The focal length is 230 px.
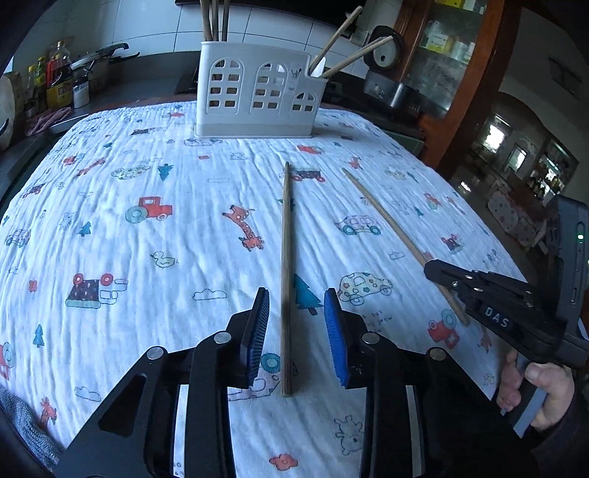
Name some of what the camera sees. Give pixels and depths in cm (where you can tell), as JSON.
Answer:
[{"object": "pot", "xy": [390, 94], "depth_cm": 84.6}, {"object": "cloth-covered table", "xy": [110, 221], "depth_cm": 14.8}, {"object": "white utensil holder", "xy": [258, 96], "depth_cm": 26.5}, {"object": "grey rag", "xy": [22, 423]}]

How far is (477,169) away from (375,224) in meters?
5.014

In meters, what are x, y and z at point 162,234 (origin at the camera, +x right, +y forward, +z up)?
(-0.105, 0.156, 0.002)

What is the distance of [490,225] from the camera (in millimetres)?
2210

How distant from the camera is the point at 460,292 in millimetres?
140

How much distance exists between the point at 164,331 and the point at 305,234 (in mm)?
134

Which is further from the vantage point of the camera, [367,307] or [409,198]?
[409,198]

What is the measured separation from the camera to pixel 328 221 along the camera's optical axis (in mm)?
210

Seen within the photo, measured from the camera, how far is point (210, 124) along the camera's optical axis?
27.4 centimetres

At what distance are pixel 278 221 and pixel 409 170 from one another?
30.8 centimetres

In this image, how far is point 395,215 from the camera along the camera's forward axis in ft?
0.818

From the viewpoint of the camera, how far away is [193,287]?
0.445 ft

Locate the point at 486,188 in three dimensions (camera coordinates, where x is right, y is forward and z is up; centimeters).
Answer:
(367.6, 318.7, 94.9)

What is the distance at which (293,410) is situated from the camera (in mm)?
98

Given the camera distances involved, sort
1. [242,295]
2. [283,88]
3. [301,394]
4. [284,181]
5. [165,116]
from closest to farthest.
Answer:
1. [301,394]
2. [242,295]
3. [284,181]
4. [283,88]
5. [165,116]

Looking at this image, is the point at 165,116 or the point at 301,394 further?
the point at 165,116

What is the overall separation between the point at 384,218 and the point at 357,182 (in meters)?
0.066

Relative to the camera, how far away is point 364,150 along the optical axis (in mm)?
387
